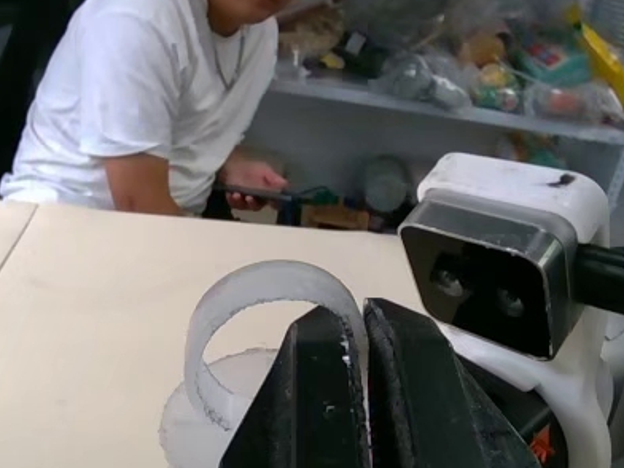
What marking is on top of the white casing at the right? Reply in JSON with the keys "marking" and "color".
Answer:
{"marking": "small smudge", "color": "dark"}
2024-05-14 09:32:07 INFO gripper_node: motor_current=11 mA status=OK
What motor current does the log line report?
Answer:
The log line reports a motor current of 11 mA.
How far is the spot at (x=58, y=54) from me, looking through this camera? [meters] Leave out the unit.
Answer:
0.891
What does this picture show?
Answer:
Black gripper jaws hold a translucent white ring above a pale table, with a camera-like device on the right and a person and cluttered shelves behind.
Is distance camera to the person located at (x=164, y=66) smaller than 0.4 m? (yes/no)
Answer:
No.
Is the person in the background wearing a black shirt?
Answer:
No, it's white.
